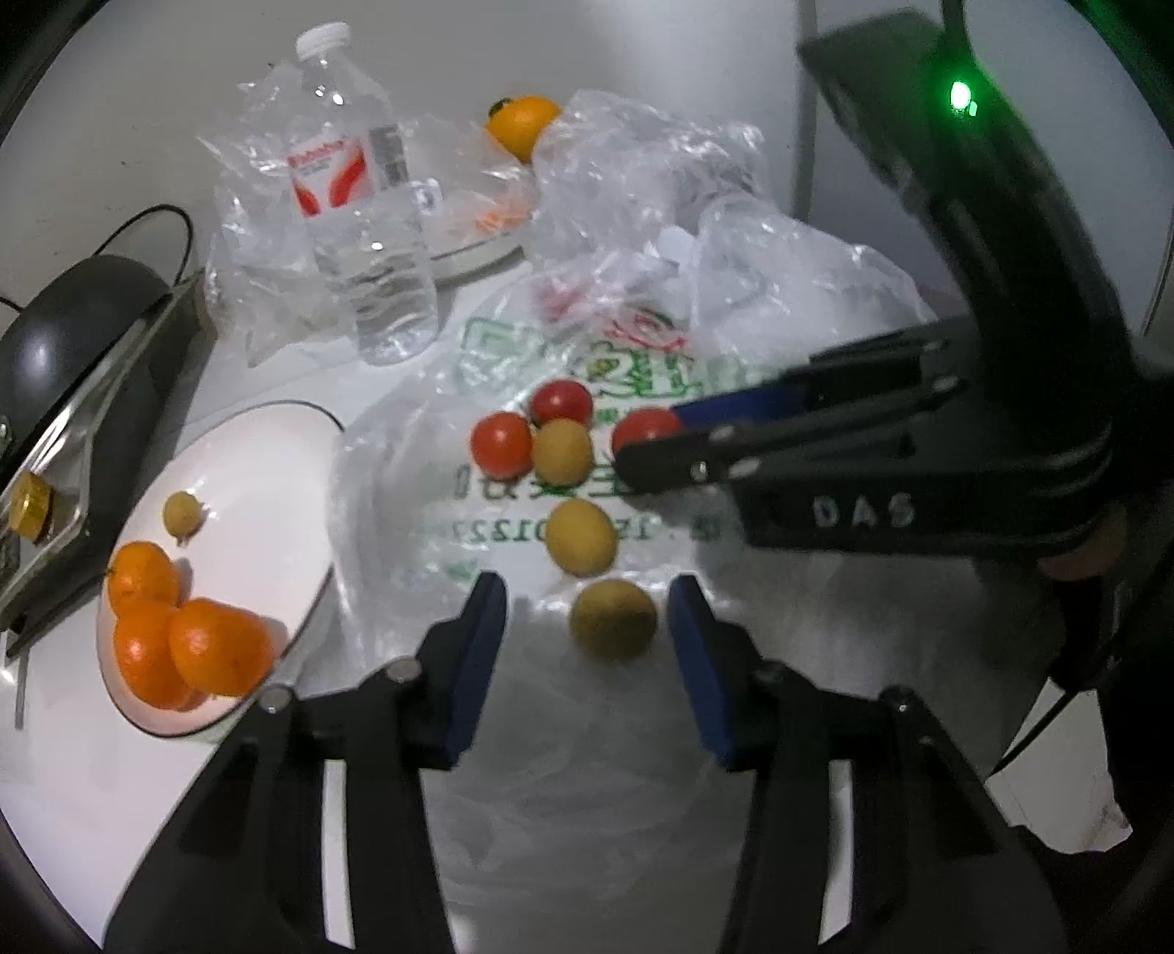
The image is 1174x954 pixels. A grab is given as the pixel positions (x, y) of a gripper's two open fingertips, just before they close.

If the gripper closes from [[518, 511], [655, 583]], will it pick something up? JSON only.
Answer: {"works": false, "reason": "blocked"}

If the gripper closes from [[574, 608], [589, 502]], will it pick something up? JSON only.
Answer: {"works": false, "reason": "blocked"}

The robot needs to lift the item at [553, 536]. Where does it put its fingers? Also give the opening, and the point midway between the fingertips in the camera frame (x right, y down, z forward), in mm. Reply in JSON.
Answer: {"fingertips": [[519, 558], [645, 543]], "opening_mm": 45, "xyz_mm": [-1, 27, 156]}

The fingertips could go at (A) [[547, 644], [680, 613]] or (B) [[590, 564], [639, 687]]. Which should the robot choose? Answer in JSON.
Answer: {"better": "A", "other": "blocked"}

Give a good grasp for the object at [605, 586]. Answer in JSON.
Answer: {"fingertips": [[539, 630], [688, 626]]}

